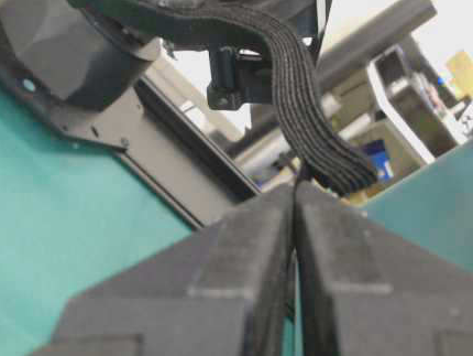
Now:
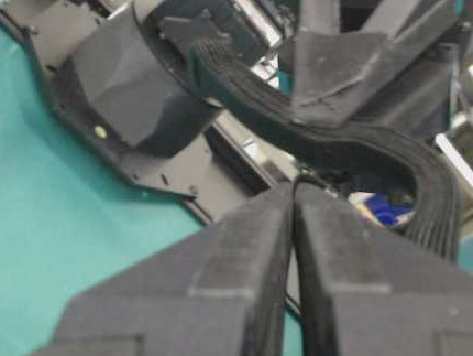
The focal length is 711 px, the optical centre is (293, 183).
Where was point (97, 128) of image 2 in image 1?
[25, 81]
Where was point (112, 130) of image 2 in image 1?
[41, 84]
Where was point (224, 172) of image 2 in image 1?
[157, 127]
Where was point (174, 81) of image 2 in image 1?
[99, 34]
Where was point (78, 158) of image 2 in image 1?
[8, 110]
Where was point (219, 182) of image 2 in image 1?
[153, 137]
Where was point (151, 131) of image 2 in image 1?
[80, 85]
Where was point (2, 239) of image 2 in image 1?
out of view
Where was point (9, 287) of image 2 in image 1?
out of view
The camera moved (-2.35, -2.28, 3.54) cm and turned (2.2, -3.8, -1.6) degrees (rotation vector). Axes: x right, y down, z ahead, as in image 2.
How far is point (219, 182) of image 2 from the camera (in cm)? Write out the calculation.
Match in image 1: (153, 137)
Lens distortion: small
Without the rotation = (153, 137) rotated by (-2.2, 3.8, 1.6) degrees = (203, 162)
Shift in y = 162 - 182 = -20 px
Pixels from centre = 162 - 183 = -21 px
Depth = (focal length * move down - pixels from centre * move ahead) / shift = (711 * (-2.28) - (-21) * 3.54) / (-20) = (-1621.08 - (-74.34)) / (-20) = -1546.74 / (-20) = 77.3 cm
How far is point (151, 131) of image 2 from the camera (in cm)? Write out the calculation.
Match in image 1: (80, 85)
Lens distortion: small
Without the rotation = (80, 85) rotated by (-2.2, 3.8, 1.6) degrees = (134, 109)
Shift in y = 109 - 131 = -22 px
Pixels from centre = 109 - 183 = -74 px
Depth = (focal length * move down - pixels from centre * move ahead) / shift = (711 * (-2.28) - (-74) * 3.54) / (-22) = (-1621.08 - (-261.96)) / (-22) = -1359.12 / (-22) = 61.8 cm
